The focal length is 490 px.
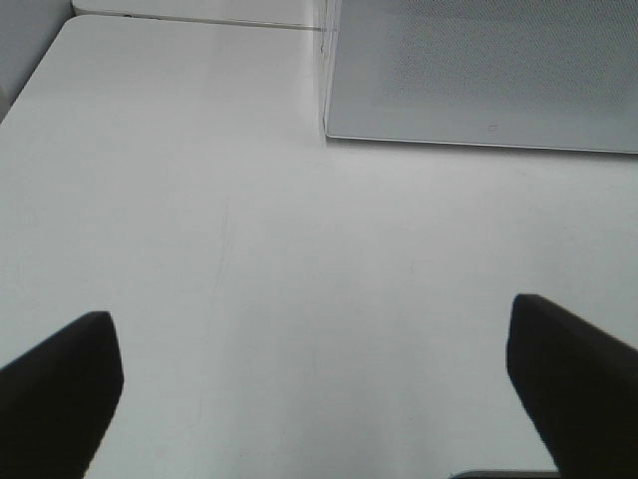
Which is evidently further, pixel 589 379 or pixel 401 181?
pixel 401 181

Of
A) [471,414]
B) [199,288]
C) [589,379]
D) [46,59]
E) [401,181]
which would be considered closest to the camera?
[589,379]

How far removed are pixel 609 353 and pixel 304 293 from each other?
33.8cm

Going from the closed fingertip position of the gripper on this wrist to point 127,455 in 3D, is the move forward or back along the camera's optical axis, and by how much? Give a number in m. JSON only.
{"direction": "forward", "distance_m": 0.209}

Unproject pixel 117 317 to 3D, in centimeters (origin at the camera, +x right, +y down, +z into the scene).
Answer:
(-15.9, 8.0, 39.4)

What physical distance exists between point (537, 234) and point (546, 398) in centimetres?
41.0

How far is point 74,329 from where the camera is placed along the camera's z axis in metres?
0.105

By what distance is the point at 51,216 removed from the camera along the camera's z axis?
0.454m

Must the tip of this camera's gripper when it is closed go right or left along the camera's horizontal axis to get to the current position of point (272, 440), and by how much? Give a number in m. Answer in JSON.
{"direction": "left", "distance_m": 0.031}

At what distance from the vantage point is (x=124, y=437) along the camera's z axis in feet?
1.106

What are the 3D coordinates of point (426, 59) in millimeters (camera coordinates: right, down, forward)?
(102, -148, 464)

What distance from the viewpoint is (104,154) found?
510mm

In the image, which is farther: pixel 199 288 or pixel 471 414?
pixel 199 288

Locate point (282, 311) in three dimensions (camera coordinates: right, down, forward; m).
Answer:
(-0.029, 0.078, 0.407)

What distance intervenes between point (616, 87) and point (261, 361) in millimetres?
428

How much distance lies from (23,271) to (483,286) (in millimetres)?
393

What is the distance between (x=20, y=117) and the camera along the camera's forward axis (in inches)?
21.15

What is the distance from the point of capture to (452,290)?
0.432 metres

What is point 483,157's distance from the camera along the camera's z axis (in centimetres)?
54.8

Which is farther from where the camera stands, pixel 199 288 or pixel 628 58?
pixel 628 58

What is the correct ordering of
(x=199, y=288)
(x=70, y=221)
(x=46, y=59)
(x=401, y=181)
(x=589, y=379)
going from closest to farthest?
(x=589, y=379) < (x=199, y=288) < (x=70, y=221) < (x=401, y=181) < (x=46, y=59)

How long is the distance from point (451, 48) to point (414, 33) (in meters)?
0.039

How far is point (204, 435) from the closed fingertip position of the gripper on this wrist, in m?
0.262

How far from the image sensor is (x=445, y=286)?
0.434 metres

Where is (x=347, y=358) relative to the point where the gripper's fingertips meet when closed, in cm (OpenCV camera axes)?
(2.4, 7.8, 26.4)

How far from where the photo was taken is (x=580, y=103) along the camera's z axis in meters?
0.504

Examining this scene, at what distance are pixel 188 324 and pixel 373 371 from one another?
150mm
